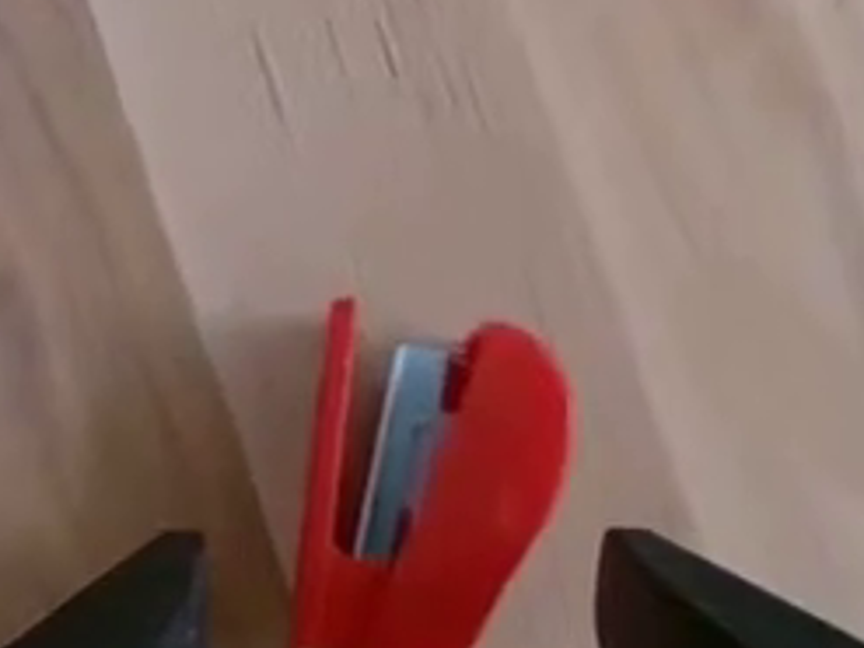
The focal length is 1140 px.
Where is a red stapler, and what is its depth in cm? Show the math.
Location: (411, 555)
Edge pixels: (306, 503), (534, 535)
Span in pixels = √((534 − 306)² + (535 − 503)²) = 230 px
Physical span ≈ 2.0 cm
Depth = focal length × physical span / span in pixels = 1140 × 2.0 / 230 = 9.9 cm
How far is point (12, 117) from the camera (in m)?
0.116
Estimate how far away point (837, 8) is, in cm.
12.4
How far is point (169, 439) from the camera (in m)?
0.114
